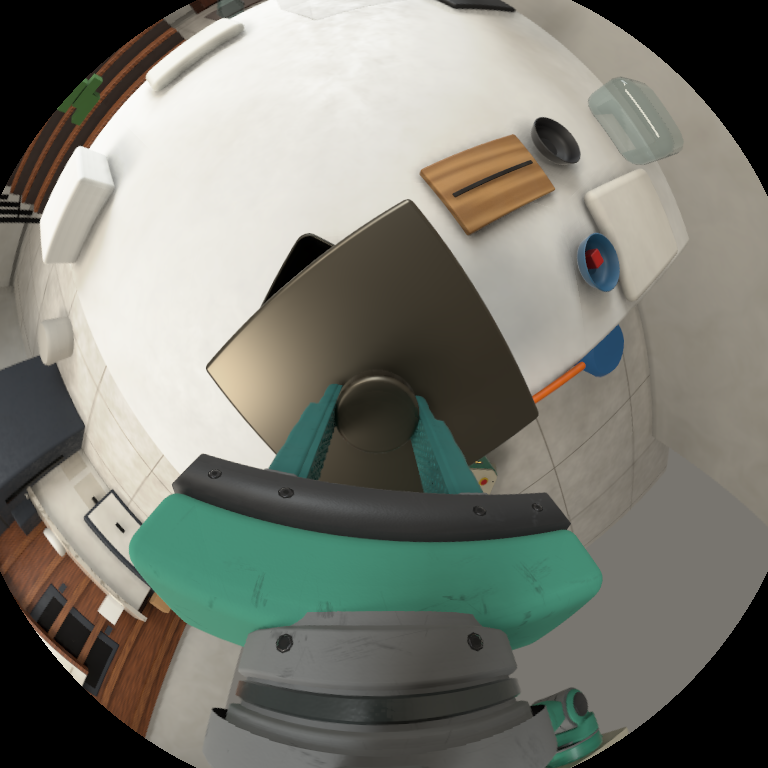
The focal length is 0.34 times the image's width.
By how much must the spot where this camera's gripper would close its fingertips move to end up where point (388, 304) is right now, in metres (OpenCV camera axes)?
(0.010, -0.075, -0.023)

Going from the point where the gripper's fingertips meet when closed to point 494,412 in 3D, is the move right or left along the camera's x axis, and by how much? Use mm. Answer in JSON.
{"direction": "right", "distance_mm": 105}

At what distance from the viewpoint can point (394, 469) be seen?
0.228 metres

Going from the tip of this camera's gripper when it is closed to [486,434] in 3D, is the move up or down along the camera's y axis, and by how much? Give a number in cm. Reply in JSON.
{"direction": "down", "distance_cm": 3.0}

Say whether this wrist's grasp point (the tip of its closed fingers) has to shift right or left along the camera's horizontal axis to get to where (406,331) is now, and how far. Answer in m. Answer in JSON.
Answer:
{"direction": "right", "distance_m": 0.024}

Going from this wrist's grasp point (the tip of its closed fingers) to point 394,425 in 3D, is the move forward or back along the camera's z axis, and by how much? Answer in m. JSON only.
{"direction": "back", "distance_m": 0.043}

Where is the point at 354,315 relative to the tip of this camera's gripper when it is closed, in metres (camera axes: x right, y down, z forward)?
(-0.015, -0.067, -0.021)

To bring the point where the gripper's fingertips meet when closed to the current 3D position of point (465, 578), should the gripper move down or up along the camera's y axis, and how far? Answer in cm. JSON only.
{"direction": "down", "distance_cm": 2.8}

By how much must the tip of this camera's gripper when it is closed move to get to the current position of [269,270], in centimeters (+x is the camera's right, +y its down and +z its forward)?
(-17.2, -19.3, 14.1)

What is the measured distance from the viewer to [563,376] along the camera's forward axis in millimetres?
404

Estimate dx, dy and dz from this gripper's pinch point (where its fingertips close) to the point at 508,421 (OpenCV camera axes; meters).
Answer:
(0.122, 0.018, 0.010)

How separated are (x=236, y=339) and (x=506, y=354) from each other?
0.226 meters

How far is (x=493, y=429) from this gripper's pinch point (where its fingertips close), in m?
0.111

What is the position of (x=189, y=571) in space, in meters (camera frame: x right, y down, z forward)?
(-0.040, 0.039, 0.032)

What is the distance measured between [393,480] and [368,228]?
21.7 cm

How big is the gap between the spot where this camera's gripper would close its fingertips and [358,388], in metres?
0.054

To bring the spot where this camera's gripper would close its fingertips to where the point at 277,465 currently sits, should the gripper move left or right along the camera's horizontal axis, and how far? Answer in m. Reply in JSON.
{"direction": "left", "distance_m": 0.035}

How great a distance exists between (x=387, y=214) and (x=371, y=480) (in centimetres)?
22.8

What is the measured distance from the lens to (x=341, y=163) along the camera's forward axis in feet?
0.980

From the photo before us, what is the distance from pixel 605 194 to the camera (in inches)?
10.47
